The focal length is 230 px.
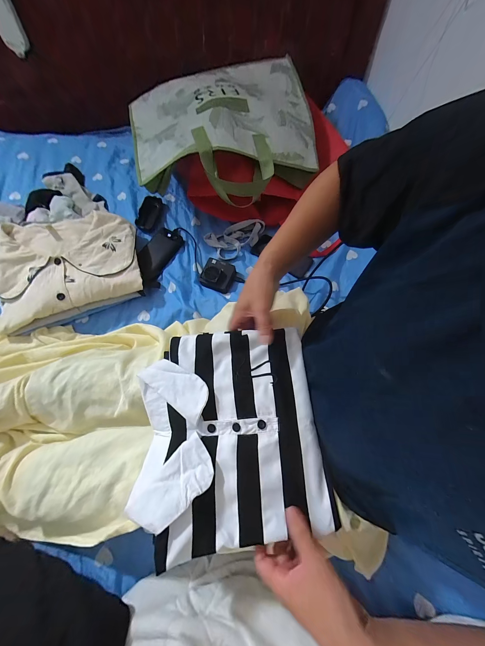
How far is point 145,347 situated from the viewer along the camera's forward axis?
0.488m

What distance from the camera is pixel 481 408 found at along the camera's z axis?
0.162 meters

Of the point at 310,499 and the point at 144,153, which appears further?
the point at 144,153

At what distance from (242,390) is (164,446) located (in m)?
0.140

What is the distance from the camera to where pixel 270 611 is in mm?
313

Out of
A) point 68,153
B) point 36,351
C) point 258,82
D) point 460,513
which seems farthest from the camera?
point 68,153

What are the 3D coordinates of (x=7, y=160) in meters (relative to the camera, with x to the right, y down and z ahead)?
(-0.726, -0.504, 0.705)

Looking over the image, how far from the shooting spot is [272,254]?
336mm

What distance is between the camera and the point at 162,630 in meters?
0.301

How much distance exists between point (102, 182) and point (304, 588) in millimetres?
972

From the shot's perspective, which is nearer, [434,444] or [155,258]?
[434,444]

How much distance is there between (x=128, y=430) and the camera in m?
0.394

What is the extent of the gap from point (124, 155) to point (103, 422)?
32.37 inches

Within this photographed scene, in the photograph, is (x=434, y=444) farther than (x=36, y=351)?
No

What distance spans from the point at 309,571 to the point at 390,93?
128.8 centimetres

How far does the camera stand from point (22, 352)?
480 millimetres

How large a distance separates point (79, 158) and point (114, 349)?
675 millimetres

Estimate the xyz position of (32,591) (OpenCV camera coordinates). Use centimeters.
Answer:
(-28.5, 36.5, 31.0)

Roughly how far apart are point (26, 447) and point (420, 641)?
23.47 inches

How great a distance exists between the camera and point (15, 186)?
67.3 cm

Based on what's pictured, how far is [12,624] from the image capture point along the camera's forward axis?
28.4 centimetres

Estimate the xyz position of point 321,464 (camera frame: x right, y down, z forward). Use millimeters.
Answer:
(107, 191, 308)

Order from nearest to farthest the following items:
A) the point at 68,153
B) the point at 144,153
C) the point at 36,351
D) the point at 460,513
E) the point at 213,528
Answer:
the point at 460,513 → the point at 213,528 → the point at 36,351 → the point at 144,153 → the point at 68,153
